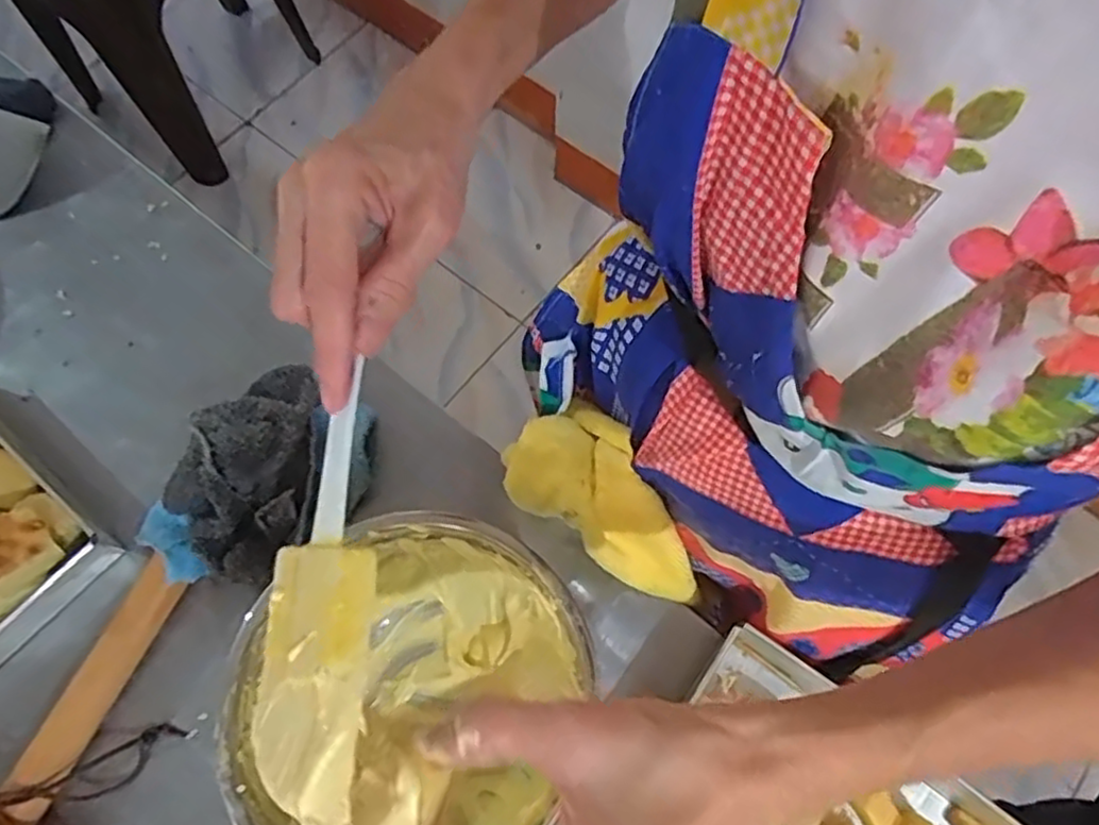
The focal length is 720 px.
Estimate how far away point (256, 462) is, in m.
0.446
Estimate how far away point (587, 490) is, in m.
0.417
